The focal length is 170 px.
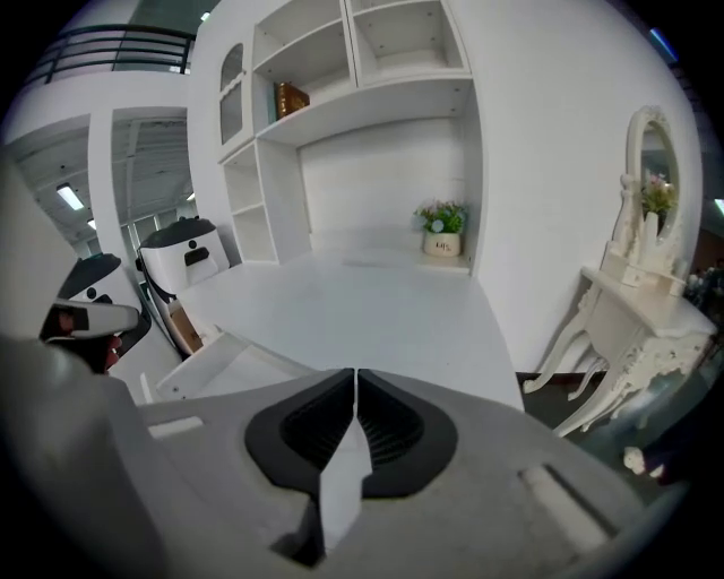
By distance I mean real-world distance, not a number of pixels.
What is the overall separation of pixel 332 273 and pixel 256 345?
12.24 inches

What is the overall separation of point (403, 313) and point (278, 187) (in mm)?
676

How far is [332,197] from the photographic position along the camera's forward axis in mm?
710

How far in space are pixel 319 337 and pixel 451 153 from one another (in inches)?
27.55

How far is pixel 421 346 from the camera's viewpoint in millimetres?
234

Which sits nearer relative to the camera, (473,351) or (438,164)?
(473,351)

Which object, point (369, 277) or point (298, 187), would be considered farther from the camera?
point (298, 187)

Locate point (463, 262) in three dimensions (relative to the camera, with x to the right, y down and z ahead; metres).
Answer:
(0.315, -0.071, 0.471)

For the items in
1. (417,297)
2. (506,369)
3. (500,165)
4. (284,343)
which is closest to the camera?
(506,369)

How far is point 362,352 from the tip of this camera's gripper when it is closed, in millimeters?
136

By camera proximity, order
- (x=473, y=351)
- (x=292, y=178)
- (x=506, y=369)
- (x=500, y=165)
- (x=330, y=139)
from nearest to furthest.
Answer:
1. (x=506, y=369)
2. (x=473, y=351)
3. (x=500, y=165)
4. (x=330, y=139)
5. (x=292, y=178)

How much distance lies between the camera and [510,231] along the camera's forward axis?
1.631 feet

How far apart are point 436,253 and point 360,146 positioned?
1.679 ft

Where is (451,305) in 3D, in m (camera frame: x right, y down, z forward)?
(0.183, 0.039, 0.313)

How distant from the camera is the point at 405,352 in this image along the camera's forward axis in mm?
229

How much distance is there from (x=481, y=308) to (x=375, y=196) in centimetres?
56.3

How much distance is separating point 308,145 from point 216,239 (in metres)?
0.86

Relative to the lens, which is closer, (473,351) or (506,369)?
(506,369)

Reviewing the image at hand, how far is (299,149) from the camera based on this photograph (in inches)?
25.58

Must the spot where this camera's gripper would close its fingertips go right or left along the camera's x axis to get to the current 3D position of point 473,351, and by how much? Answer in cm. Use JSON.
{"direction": "right", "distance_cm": 17.0}

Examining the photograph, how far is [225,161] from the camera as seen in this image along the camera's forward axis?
1.760 feet

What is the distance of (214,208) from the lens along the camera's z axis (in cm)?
106.9

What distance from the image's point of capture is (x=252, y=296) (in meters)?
0.42

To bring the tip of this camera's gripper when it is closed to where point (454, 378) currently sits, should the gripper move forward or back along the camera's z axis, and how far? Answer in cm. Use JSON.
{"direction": "forward", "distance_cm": 7.3}

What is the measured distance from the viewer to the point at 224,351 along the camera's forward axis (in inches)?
14.01

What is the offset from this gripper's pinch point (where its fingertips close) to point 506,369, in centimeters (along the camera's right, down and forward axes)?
(20.0, 5.6, 6.5)

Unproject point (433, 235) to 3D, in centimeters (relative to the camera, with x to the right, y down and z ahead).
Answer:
(24.4, -16.6, 52.3)
